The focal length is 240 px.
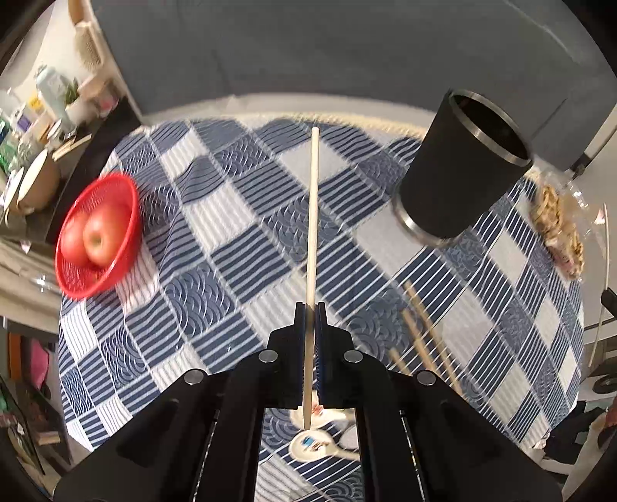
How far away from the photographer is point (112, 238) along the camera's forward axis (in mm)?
205

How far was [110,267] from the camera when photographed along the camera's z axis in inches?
7.68

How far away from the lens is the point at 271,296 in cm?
24.8

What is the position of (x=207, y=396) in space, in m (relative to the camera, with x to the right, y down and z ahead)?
(-0.033, 0.047, 0.062)

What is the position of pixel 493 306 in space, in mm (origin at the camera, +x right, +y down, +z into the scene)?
(252, 74, 243)

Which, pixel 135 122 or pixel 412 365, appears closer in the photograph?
pixel 412 365

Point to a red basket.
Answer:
(98, 239)

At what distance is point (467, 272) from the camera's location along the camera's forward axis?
0.260m

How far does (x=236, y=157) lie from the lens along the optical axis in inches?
12.52

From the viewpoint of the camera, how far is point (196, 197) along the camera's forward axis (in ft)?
0.956

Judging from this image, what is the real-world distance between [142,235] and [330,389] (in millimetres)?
314

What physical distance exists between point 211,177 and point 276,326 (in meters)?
0.219

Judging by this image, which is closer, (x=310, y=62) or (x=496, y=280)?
(x=496, y=280)

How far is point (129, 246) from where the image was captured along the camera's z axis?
22.1cm

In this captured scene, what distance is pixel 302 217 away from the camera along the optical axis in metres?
0.283

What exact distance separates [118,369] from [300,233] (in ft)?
0.983

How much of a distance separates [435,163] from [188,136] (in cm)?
37.3
